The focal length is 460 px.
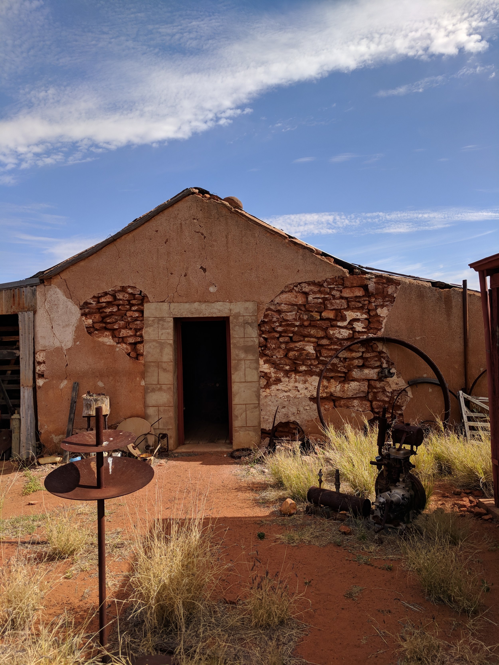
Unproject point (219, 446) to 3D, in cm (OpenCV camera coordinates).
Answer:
(-55, 204, 820)

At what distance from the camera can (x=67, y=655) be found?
2.61 metres

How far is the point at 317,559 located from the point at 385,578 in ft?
2.00

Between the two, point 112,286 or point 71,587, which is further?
point 112,286

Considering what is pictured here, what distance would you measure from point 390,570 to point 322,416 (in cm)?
406

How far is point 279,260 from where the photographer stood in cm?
788

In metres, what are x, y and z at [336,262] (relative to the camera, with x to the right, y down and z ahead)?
(1.52, -1.24, 8.01)

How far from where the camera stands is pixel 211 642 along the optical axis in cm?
292

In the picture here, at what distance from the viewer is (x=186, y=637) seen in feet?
9.68

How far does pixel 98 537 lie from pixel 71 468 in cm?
58

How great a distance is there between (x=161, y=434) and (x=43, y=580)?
418 cm

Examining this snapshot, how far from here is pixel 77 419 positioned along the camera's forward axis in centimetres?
782

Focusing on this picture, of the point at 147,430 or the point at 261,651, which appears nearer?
the point at 261,651

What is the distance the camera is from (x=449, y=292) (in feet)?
26.2

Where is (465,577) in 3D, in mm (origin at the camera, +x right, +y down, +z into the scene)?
(1593, 1809, 3371)

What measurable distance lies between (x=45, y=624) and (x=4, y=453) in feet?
19.3

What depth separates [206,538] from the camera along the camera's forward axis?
4.20m

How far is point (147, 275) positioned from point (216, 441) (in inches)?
132

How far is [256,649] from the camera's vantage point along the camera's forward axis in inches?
110

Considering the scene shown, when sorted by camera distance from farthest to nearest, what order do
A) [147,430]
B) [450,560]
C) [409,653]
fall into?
[147,430] > [450,560] > [409,653]

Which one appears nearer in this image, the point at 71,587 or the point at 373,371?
the point at 71,587

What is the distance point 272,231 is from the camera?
7.88m

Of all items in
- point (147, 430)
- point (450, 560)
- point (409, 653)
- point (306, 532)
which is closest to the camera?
point (409, 653)
